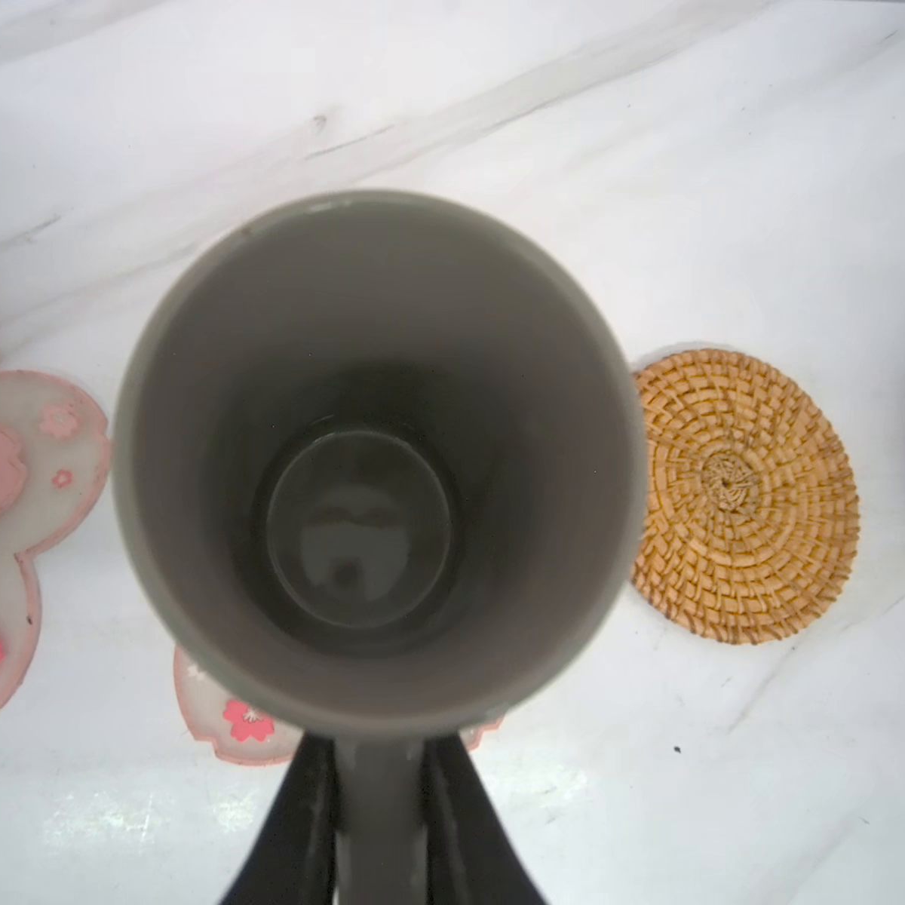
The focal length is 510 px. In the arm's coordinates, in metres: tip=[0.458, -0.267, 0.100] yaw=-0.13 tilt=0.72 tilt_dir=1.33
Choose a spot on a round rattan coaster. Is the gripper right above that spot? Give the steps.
Round rattan coaster: at (741, 498)
Spot straight below the gripper: (381, 728)
Offset right in the picture ≈ 0.145 m
Offset up in the picture ≈ 0.051 m
Picture right, in the arm's axes = (cos(yaw), sin(yaw)) = (cos(-0.13), sin(-0.13)) = (0.992, -0.130)
Picture up, in the arm's axes = (-sin(yaw), cos(yaw)) = (0.130, 0.992)
Move = offset right × picture right + offset up × picture up = 0.145 × (0.992, -0.130) + 0.051 × (0.130, 0.992) = (0.150, 0.032) m
New position = tip + move = (0.458, -0.267) + (0.150, 0.032) = (0.608, -0.235) m
Distance to move = √(0.150² + 0.032²) = 0.153 m
Lined up (within 0.02 m)? 0.153 ≥ 0.02, so no
